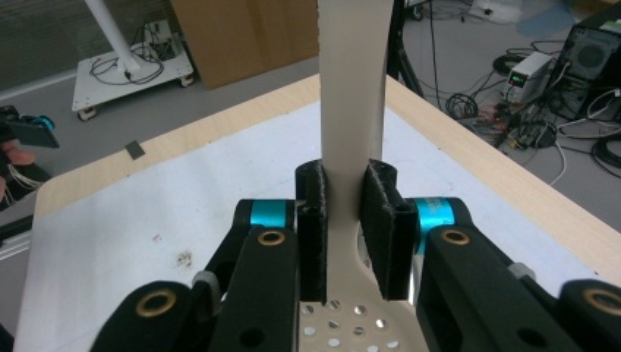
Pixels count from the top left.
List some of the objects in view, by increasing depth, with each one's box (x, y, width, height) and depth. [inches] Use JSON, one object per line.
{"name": "black computer tower", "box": [548, 3, 73, 117], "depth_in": 48.0}
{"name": "white power supply box", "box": [504, 51, 48, 52], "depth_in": 53.7}
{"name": "brown cardboard box", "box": [173, 0, 145, 88], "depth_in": 67.1}
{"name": "white wheeled base", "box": [72, 35, 121, 85], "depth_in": 70.4}

